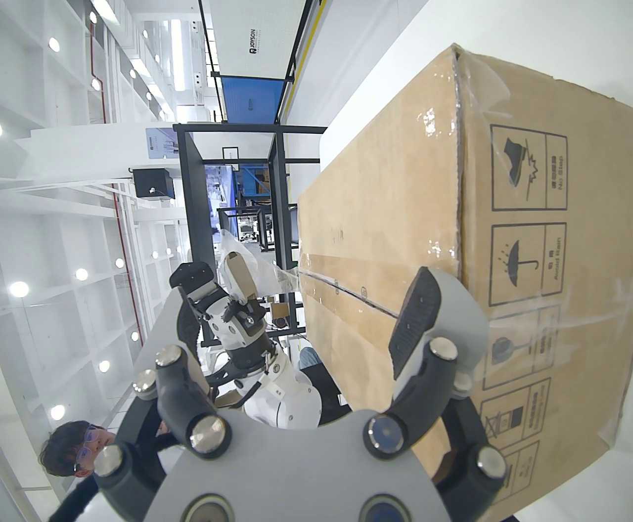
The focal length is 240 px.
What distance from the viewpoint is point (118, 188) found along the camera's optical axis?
4.162 metres

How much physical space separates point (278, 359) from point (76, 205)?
4893 mm

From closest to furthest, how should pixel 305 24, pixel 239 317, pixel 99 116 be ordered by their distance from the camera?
pixel 239 317 → pixel 305 24 → pixel 99 116

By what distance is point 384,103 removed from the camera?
0.395 meters

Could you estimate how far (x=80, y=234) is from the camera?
362.3 centimetres

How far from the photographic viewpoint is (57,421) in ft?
9.333

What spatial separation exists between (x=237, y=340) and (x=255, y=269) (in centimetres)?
9.2

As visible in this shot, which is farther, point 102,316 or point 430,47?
point 102,316

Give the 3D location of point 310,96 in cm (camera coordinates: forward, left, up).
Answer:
(269.3, -0.9, 198.6)

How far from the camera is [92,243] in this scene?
384.0 cm

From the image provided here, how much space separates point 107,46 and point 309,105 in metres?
3.600

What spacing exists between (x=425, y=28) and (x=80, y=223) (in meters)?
5.073

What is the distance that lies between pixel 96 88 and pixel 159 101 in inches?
47.17

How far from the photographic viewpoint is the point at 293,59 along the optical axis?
110.60 inches

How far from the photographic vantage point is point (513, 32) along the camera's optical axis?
0.182 meters

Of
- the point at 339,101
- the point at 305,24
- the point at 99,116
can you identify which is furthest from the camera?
the point at 99,116

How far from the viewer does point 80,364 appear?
10.848ft

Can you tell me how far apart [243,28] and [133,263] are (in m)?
4.118

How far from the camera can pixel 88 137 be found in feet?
9.372

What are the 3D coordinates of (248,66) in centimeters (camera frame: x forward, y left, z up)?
(289.0, 77.9, 254.9)

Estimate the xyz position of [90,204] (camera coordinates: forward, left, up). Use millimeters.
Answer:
(3834, 3679, 1045)

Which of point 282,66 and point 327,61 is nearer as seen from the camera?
point 327,61

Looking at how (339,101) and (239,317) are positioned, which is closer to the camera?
(239,317)
